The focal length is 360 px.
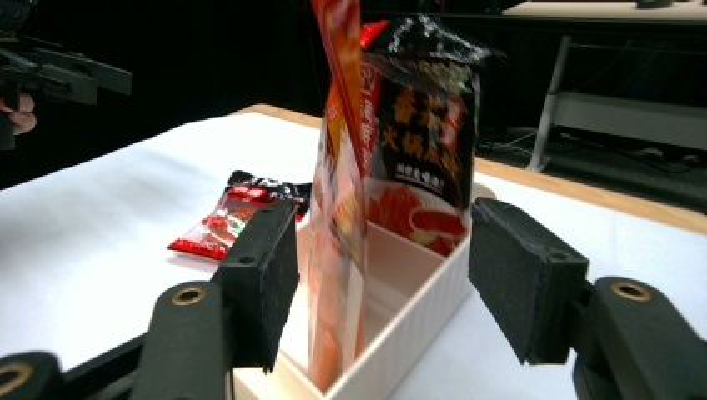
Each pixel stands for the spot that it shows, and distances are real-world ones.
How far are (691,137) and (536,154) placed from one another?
530 millimetres

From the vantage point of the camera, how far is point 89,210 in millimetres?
454

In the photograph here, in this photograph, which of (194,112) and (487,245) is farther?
(194,112)

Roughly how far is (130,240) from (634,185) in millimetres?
1915

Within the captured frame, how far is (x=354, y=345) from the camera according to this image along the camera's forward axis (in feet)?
0.555

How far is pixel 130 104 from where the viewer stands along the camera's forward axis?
123.4 cm

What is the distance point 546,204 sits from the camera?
0.414 meters

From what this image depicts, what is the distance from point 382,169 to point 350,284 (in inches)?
5.86

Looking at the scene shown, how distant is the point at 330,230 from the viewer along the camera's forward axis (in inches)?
6.25

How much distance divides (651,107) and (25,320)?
185.1 centimetres

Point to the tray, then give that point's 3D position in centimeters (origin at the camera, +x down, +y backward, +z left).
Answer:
(417, 307), at (6.0, -20.2, -3.6)

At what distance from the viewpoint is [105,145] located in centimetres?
120.6

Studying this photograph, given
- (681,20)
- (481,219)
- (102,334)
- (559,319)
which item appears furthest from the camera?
(681,20)

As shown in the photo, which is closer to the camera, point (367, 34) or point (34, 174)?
point (367, 34)

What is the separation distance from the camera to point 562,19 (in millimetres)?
948

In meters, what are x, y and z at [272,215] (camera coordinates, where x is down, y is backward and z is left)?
(0.004, -0.092, 0.020)

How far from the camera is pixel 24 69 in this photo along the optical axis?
30.5cm

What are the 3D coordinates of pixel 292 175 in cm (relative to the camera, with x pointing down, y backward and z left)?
(-3.3, -50.3, 8.3)
